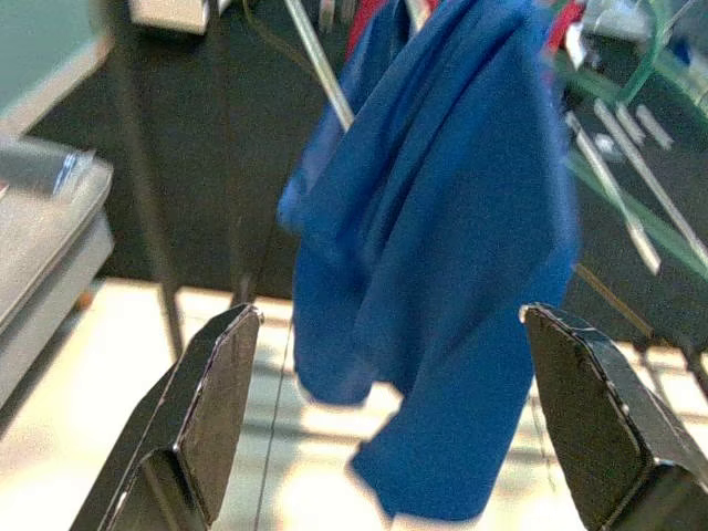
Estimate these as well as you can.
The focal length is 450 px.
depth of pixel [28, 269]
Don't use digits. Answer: six hundred sixty millimetres
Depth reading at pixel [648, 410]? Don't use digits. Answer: seventy-two millimetres
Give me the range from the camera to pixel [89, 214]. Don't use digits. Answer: seven hundred fifty-one millimetres
